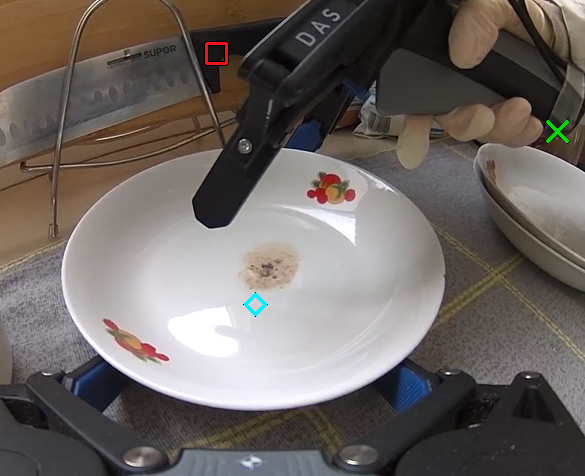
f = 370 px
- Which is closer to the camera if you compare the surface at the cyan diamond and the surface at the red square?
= surface at the cyan diamond
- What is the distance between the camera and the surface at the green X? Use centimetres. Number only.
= 15.6
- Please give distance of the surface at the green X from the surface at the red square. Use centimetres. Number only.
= 21.7
